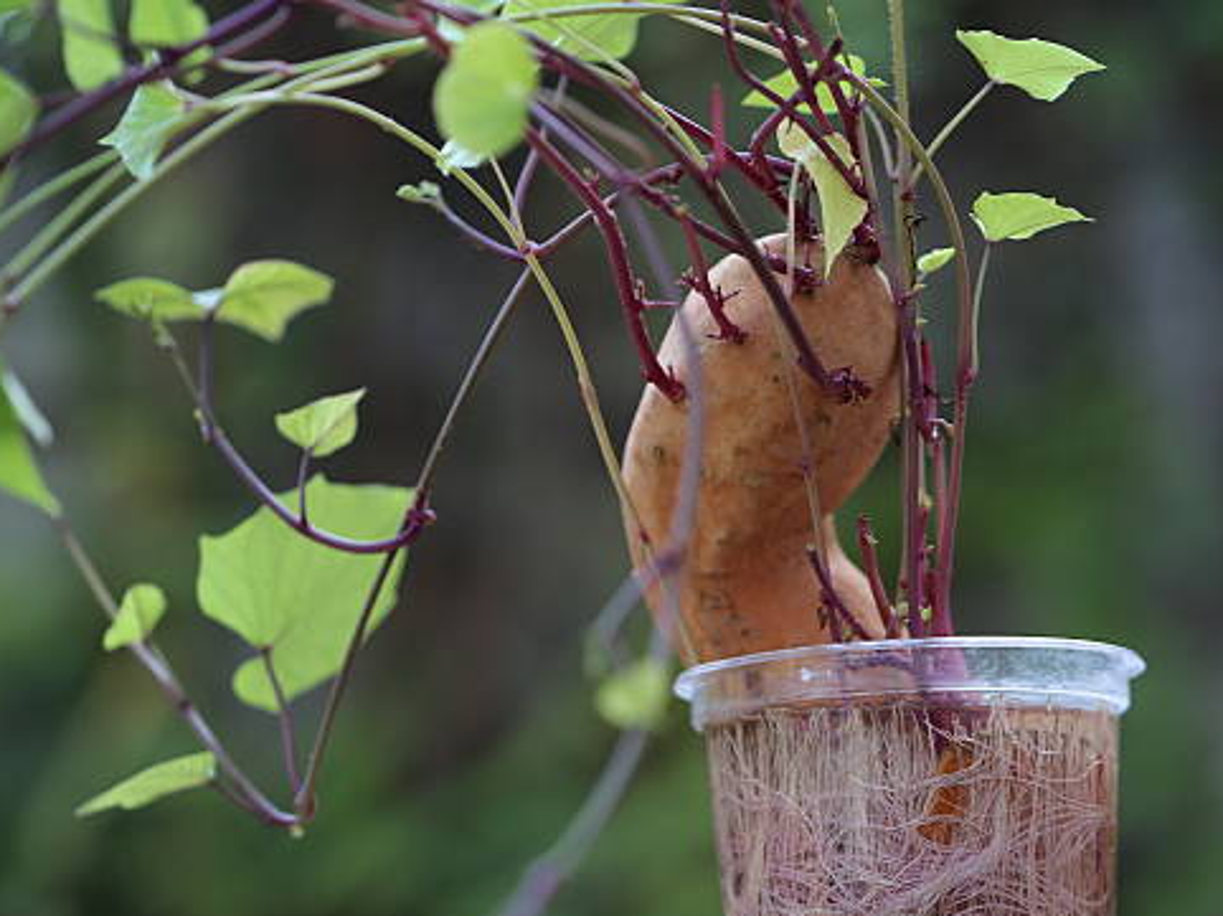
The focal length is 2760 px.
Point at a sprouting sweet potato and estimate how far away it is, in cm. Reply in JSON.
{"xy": [767, 452], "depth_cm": 71.2}
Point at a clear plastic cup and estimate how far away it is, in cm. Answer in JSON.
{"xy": [914, 800], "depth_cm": 68.0}
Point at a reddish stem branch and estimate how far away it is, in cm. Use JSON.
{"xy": [615, 257], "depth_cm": 70.6}
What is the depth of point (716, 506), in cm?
72.3
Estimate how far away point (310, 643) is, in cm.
76.1
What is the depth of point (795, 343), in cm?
68.9
